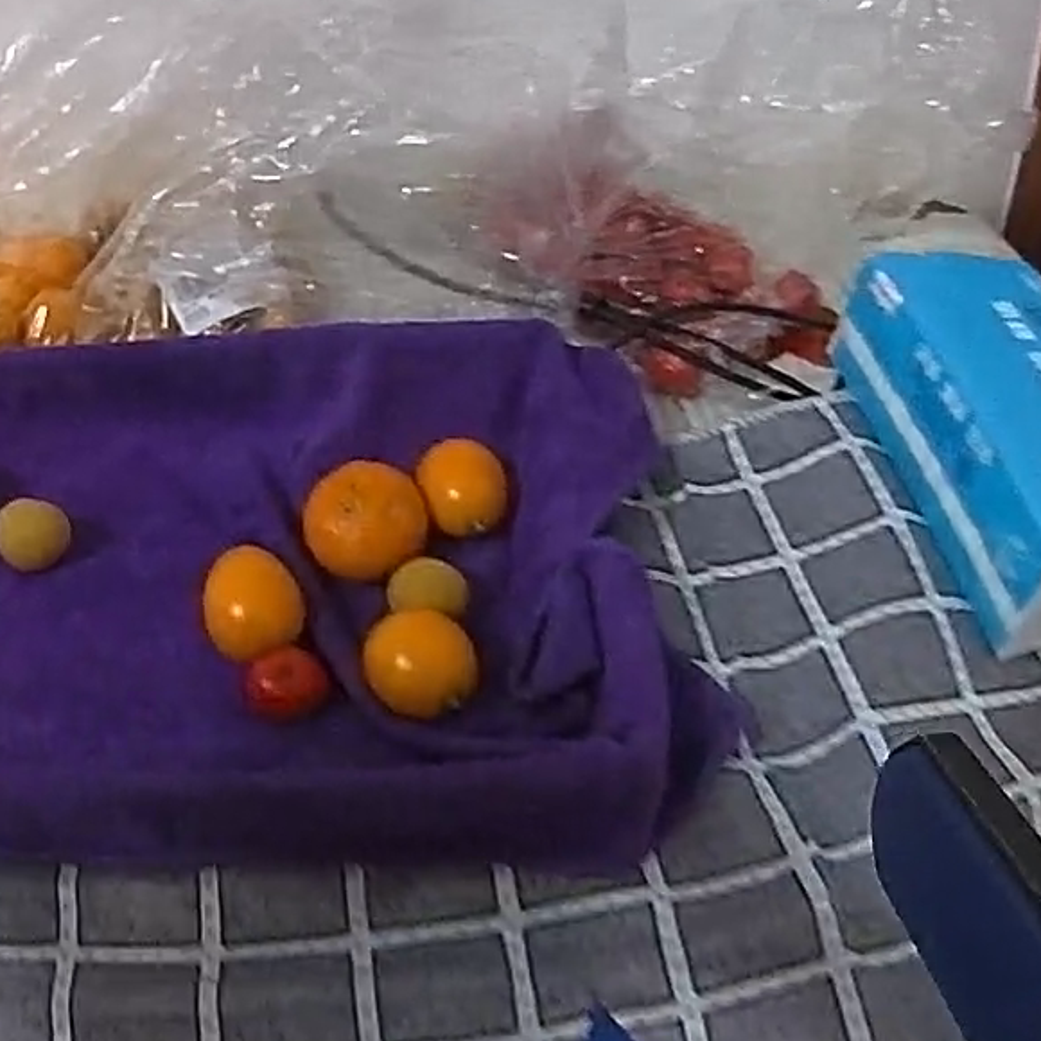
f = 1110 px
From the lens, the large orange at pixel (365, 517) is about 366 millimeters away.
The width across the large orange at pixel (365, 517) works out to 43 millimeters.
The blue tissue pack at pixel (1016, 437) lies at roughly 331 millimeters from the camera.
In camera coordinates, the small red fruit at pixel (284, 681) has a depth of 331 millimeters.
